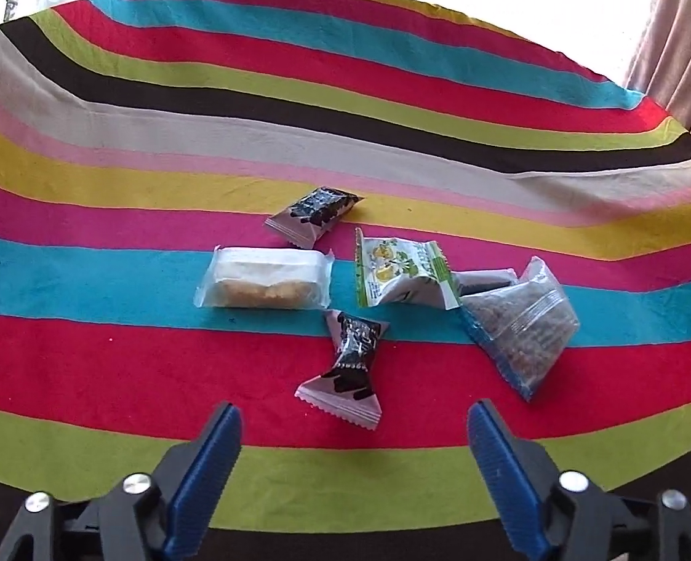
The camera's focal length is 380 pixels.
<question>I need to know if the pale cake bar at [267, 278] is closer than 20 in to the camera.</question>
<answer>yes</answer>
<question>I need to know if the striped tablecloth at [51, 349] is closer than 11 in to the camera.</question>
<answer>yes</answer>
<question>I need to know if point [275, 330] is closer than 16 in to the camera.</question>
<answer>yes</answer>
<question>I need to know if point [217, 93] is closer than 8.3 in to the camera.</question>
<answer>no</answer>
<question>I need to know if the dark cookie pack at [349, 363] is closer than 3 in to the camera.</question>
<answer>no</answer>
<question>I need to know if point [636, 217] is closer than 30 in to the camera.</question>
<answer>yes</answer>
